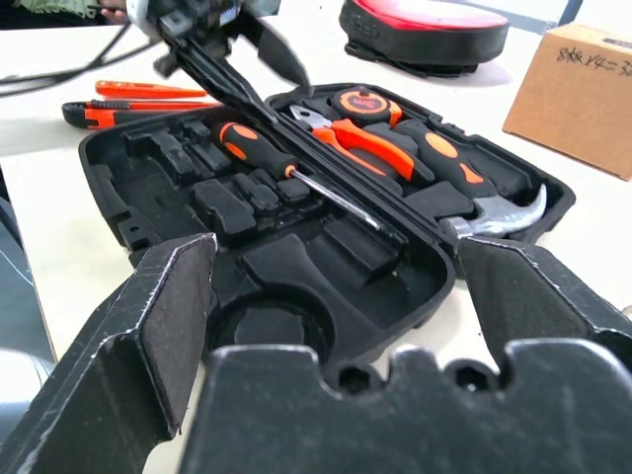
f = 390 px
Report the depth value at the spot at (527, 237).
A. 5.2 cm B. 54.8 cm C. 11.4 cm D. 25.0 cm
D. 25.0 cm
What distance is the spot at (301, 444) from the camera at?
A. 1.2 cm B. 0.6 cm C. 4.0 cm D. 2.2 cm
C. 4.0 cm
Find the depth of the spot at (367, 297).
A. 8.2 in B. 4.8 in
A. 8.2 in
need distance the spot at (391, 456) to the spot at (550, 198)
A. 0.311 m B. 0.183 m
A. 0.311 m
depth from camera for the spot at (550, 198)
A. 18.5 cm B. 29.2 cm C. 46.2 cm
B. 29.2 cm
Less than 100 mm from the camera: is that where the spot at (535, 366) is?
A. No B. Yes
B. Yes
